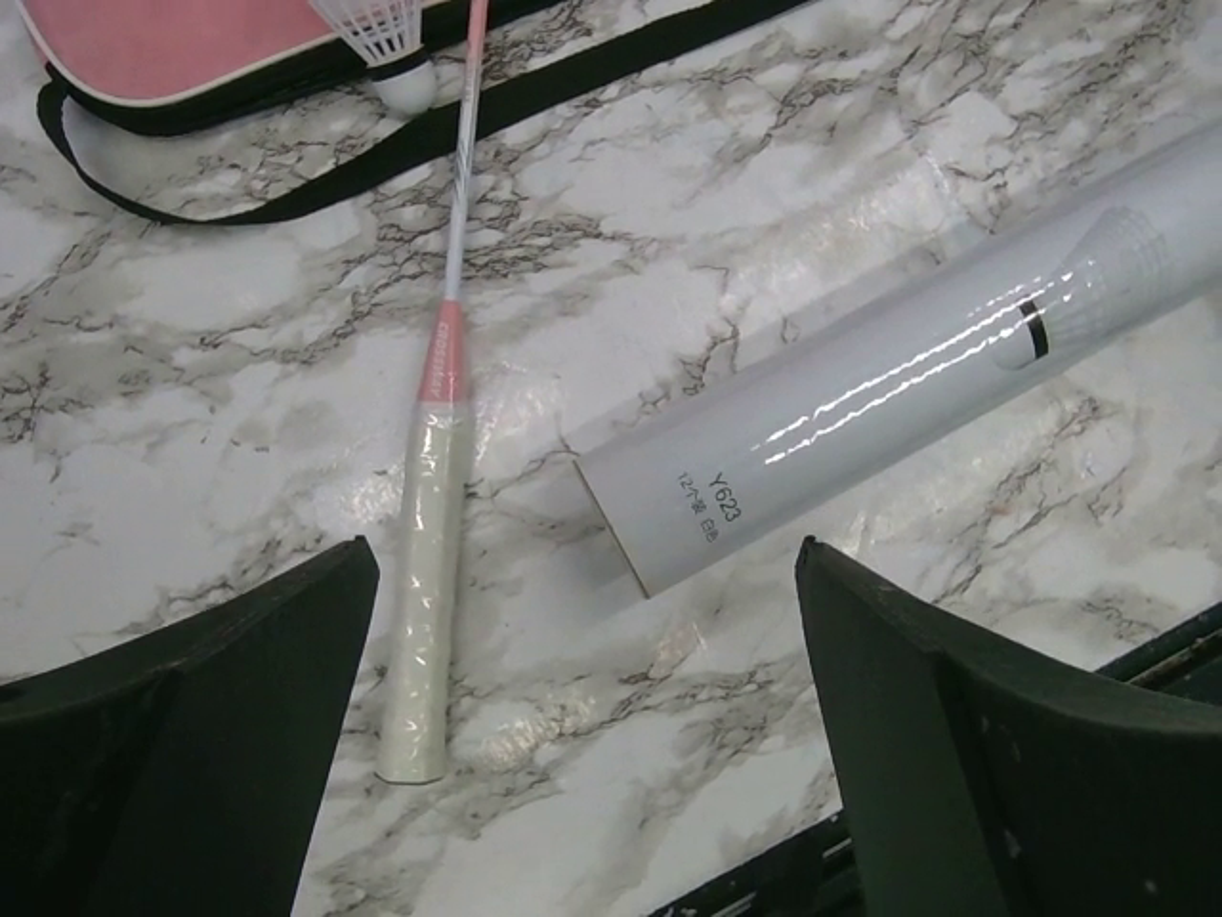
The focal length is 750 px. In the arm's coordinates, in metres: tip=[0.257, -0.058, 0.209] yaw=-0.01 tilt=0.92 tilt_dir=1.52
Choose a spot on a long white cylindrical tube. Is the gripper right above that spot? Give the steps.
Long white cylindrical tube: pixel (816, 419)
Going straight down, the gripper lands at: (584, 529)
Error right in the image ≈ 0.089 m
Error up in the image ≈ 0.043 m
Image right, in the arm's axes = (cos(yaw), sin(yaw)) = (cos(-0.01), sin(-0.01)) = (1.000, -0.010)
Image up, in the arm's axes = (-sin(yaw), cos(yaw)) = (0.010, 1.000)
Move = error right × image right + error up × image up = 0.089 × (1.000, -0.010) + 0.043 × (0.010, 1.000) = (0.089, 0.042) m
Target = tip + move = (0.257, -0.058) + (0.089, 0.042) = (0.346, -0.016) m
Length of the move = √(0.089² + 0.042²) = 0.098 m
Lined up (within 0.02 m)? 0.098 ≥ 0.02, so no
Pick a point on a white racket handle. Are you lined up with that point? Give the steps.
White racket handle: pixel (443, 434)
Going straight down, the gripper lands at: (584, 529)
Error right in the image ≈ -0.059 m
Error up in the image ≈ 0.041 m
Image right, in the arm's axes = (cos(yaw), sin(yaw)) = (cos(-0.01), sin(-0.01)) = (1.000, -0.010)
Image up, in the arm's axes = (-sin(yaw), cos(yaw)) = (0.010, 1.000)
Move = error right × image right + error up × image up = -0.059 × (1.000, -0.010) + 0.041 × (0.010, 1.000) = (-0.059, 0.042) m
Target = tip + move = (0.257, -0.058) + (-0.059, 0.042) = (0.198, -0.016) m
Length of the move = √((-0.059)² + 0.042²) = 0.072 m
Lined up (within 0.02 m)? 0.072 ≥ 0.02, so no
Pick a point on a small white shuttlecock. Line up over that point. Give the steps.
Small white shuttlecock: pixel (379, 29)
Going straight down, the gripper lands at: (584, 529)
Error right in the image ≈ -0.083 m
Error up in the image ≈ 0.207 m
Image right, in the arm's axes = (cos(yaw), sin(yaw)) = (cos(-0.01), sin(-0.01)) = (1.000, -0.010)
Image up, in the arm's axes = (-sin(yaw), cos(yaw)) = (0.010, 1.000)
Move = error right × image right + error up × image up = -0.083 × (1.000, -0.010) + 0.207 × (0.010, 1.000) = (-0.081, 0.208) m
Target = tip + move = (0.257, -0.058) + (-0.081, 0.208) = (0.176, 0.150) m
Length of the move = √((-0.081)² + 0.208²) = 0.223 m
Lined up before moving (within 0.02 m)? 0.223 ≥ 0.02, so no
